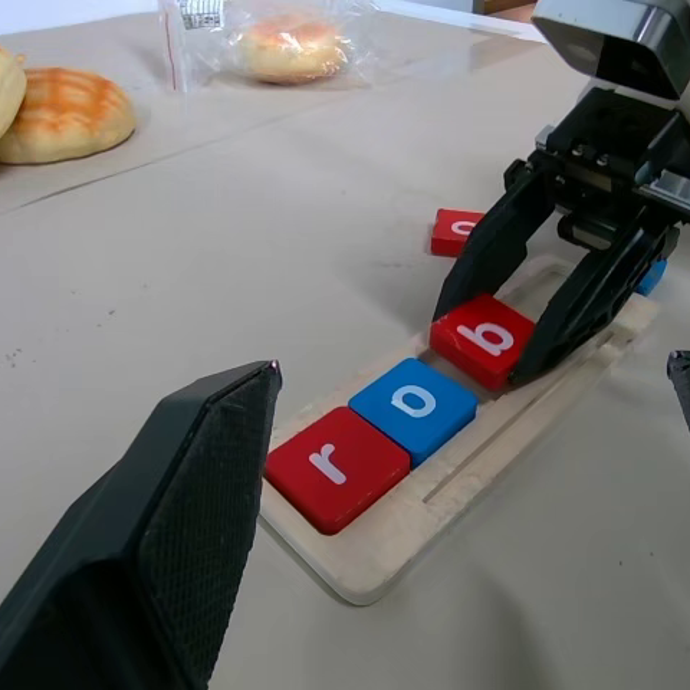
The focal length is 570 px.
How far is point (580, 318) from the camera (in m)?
0.189
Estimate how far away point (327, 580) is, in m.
0.141
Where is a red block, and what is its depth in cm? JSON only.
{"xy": [332, 470], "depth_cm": 16.0}
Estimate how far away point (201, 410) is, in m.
0.074
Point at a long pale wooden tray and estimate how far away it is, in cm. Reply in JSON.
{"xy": [361, 559], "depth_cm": 14.6}
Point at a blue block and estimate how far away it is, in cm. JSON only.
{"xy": [416, 406], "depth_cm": 18.0}
